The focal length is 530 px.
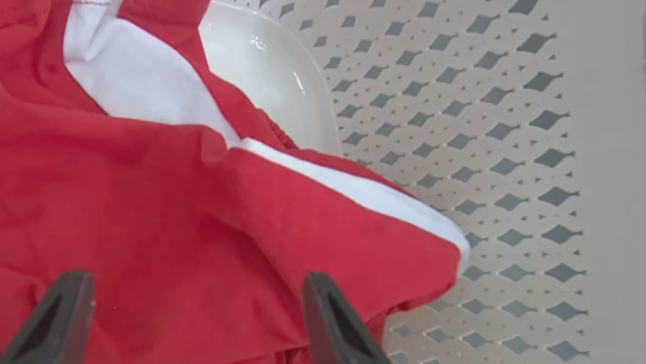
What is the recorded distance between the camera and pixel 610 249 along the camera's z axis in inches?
7.00

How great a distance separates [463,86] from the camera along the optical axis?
8.18 inches

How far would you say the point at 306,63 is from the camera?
9.49 inches

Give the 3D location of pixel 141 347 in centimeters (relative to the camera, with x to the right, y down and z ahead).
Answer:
(-4.9, 4.6, 13.6)

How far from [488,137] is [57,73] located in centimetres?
14.9

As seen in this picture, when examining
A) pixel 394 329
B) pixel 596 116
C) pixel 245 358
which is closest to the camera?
pixel 245 358

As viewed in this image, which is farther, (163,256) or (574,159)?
(574,159)

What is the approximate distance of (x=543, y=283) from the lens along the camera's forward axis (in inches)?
7.37

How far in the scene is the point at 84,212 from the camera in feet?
0.502

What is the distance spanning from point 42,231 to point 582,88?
170 millimetres

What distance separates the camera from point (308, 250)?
0.497 feet

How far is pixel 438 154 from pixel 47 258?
0.145 m

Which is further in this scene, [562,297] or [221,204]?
[562,297]

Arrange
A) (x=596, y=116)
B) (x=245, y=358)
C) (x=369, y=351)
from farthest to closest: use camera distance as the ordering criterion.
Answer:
(x=596, y=116)
(x=245, y=358)
(x=369, y=351)

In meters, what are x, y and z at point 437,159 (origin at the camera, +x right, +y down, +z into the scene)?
(0.041, -0.007, 0.214)

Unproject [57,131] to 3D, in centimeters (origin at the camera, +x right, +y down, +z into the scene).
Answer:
(-8.0, -1.7, 15.3)

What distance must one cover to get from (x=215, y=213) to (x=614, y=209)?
118 mm

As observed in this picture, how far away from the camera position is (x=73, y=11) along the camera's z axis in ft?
0.560

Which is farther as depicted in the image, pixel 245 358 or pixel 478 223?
pixel 478 223

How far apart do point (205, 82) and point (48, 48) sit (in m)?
0.055

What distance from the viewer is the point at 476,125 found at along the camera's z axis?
205mm

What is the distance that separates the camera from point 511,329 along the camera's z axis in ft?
0.623

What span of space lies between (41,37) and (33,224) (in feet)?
0.214
